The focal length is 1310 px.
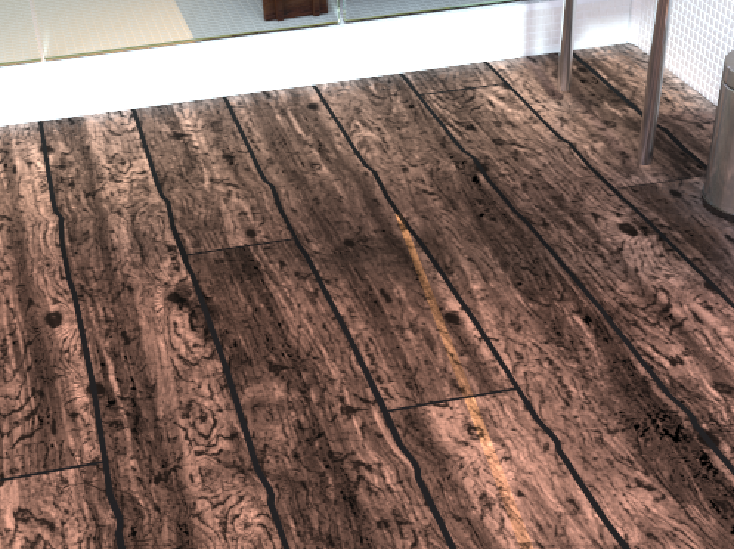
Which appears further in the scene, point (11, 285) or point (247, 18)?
point (247, 18)

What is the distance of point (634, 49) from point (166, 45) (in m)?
1.13

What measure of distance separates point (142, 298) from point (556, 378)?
2.43 feet

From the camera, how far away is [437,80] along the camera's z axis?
3137mm

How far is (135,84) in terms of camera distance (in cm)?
302

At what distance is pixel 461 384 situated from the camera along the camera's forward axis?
80.0 inches

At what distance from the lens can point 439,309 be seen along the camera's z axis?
223 cm

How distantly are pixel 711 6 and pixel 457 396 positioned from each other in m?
1.33

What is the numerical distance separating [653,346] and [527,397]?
0.25 meters

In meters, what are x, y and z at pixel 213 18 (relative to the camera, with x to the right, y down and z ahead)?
(-0.35, -0.58, 3.02)

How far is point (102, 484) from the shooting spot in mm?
1840

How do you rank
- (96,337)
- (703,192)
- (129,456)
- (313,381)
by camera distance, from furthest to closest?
(703,192) > (96,337) > (313,381) > (129,456)

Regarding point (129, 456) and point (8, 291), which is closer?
point (129, 456)

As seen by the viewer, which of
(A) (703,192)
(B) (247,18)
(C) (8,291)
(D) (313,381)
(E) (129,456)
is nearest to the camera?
(E) (129,456)

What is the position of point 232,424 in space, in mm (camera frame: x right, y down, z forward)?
(-203, 226, 1957)

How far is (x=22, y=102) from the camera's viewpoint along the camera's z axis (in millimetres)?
2969

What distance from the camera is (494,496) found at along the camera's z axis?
1.79 metres

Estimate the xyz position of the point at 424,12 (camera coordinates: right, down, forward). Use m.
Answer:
(0.13, -0.62, 3.17)

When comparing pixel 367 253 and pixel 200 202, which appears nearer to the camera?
pixel 367 253

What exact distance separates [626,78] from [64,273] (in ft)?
4.70

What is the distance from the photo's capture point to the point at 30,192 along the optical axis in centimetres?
268

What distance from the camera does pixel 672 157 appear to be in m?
2.72

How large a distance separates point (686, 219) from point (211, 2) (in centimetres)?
119
